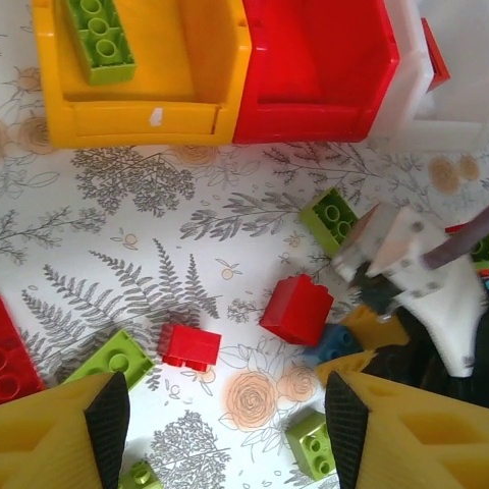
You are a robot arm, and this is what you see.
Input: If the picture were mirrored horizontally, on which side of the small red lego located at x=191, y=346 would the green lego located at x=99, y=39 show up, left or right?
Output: right
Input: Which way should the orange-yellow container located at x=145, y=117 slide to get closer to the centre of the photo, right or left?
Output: right
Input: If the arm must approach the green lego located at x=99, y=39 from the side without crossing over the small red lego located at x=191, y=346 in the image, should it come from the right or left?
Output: left
